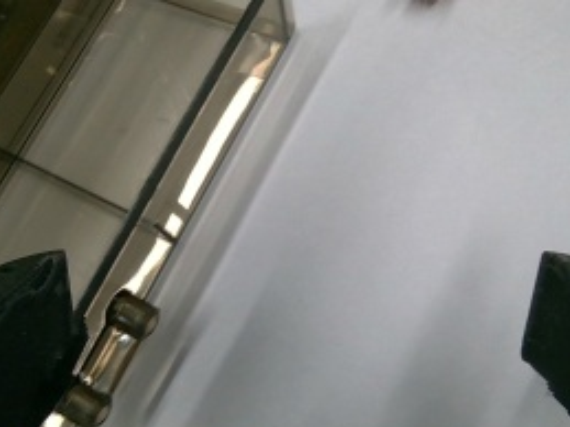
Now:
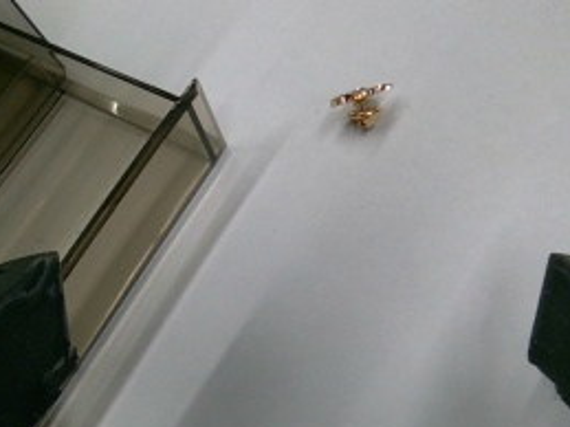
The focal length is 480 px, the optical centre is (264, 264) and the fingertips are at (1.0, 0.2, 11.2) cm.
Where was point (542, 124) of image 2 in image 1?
out of view
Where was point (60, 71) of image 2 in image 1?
out of view
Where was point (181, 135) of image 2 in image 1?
[258, 23]
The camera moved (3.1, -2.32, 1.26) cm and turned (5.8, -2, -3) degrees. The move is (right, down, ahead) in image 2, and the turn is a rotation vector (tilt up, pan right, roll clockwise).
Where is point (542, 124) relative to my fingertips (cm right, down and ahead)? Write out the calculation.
In image 1: out of view, so can't triangulate
Estimated depth ≈ 13.1 cm
Right of the camera = (x - centre x) * depth / focal length = (542 - 264) * 13.1 / 480 = 7.6 cm
Down from the camera = (y - centre y) * depth / focal length = (124 - 264) * 13.1 / 480 = -3.8 cm
Offset = (right, down, depth) - fingertips = (7.6, -3.8, 13.1) - (1.0, 0.2, 11.2) = (6.6, -4.0, 1.9) cm
Between the fingers? no
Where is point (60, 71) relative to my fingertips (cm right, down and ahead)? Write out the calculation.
In image 1: out of view, so can't triangulate
Estimated depth ≈ 16.4 cm
Right of the camera = (x - centre x) * depth / focal length = (60 - 264) * 16.4 / 480 = -7.0 cm
Down from the camera = (y - centre y) * depth / focal length = (71 - 264) * 16.4 / 480 = -6.6 cm
Offset = (right, down, depth) - fingertips = (-7.0, -6.6, 16.4) - (1.0, 0.2, 11.2) = (-8.0, -6.8, 5.2) cm
Between the fingers? no
